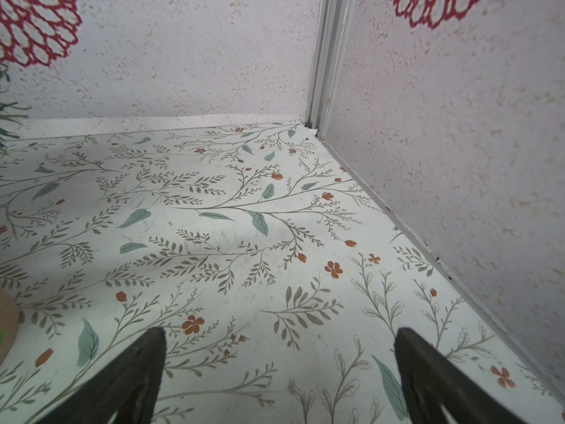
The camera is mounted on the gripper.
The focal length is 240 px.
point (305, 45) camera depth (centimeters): 44.0
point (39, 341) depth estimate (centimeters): 16.3
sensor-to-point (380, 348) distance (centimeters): 18.1
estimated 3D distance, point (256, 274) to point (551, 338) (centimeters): 26.7
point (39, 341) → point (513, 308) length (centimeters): 40.1
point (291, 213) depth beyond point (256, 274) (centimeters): 6.2
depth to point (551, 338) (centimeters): 21.3
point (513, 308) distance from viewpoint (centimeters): 23.6
